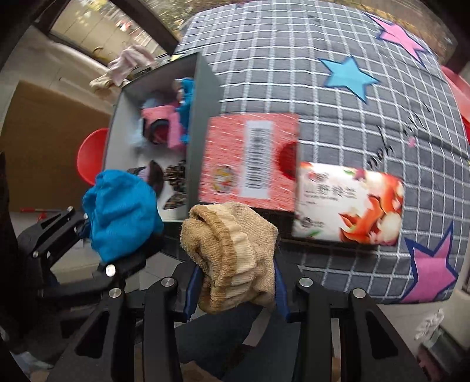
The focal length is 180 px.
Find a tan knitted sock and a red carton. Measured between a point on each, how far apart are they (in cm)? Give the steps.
Tan knitted sock: at (229, 256), depth ≈ 8.1 cm
Red carton: at (250, 162), depth ≈ 13.3 cm
Gap in the image plane ≈ 5.6 cm
Depth gap = 13.3 − 8.1 = 5.2 cm
Straight-line distance = √(gap in the image plane² + depth gap²) = √(5.6² + 5.2²) = 7.6 cm
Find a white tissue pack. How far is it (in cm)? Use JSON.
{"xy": [350, 203], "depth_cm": 18.1}
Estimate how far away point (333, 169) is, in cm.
19.1
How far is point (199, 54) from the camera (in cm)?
22.2
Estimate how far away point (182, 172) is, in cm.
28.9
